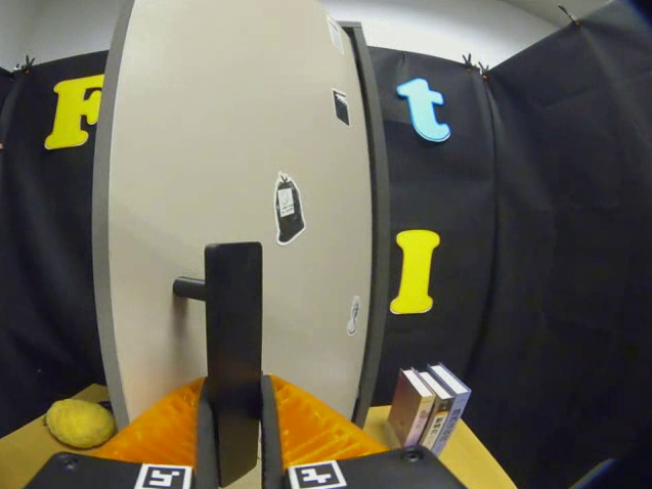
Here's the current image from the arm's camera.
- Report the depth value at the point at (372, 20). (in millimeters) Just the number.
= 1240
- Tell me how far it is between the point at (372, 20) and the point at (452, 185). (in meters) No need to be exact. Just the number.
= 0.96
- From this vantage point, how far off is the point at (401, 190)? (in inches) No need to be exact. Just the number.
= 48
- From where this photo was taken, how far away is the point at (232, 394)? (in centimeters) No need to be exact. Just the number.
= 10
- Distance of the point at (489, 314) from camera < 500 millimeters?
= No
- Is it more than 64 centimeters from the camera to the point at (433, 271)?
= Yes
